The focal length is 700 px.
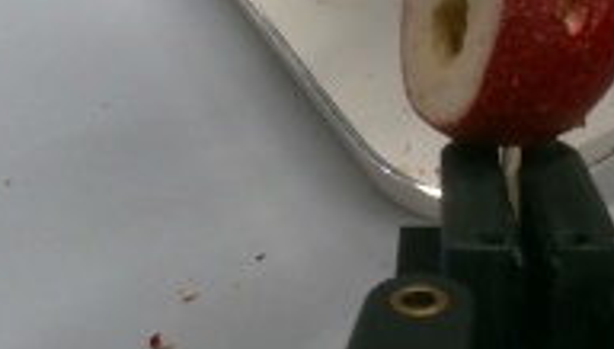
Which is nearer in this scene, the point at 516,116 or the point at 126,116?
the point at 516,116

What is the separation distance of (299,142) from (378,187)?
2.4 cm

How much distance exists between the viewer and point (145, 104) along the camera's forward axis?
0.565 feet

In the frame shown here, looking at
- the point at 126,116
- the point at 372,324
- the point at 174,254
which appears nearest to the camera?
the point at 372,324

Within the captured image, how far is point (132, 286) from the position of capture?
144mm

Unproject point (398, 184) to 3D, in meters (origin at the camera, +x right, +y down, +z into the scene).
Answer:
(0.019, 0.002, 0.144)

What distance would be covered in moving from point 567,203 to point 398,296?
24mm

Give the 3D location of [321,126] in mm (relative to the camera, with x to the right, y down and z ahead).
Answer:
(4, -12, 173)

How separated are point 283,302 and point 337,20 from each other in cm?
8.4

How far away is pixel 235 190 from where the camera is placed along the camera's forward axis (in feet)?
0.523

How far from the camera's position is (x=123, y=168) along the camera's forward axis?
6.33 inches

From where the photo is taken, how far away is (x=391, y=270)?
15.0cm

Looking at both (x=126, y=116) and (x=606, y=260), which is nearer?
(x=606, y=260)

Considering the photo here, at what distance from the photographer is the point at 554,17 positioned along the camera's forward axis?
71 mm

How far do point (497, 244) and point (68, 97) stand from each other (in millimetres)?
125

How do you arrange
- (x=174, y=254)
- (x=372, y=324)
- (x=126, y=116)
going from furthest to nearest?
1. (x=126, y=116)
2. (x=174, y=254)
3. (x=372, y=324)

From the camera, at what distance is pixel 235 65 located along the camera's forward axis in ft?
0.599

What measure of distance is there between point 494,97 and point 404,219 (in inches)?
3.12

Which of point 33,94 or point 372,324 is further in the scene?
point 33,94

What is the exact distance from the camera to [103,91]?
0.173 metres

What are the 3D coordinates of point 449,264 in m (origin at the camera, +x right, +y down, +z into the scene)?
(0.016, 0.010, 0.075)

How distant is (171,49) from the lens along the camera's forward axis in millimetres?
183

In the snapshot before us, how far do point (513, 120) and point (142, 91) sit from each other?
0.112 m
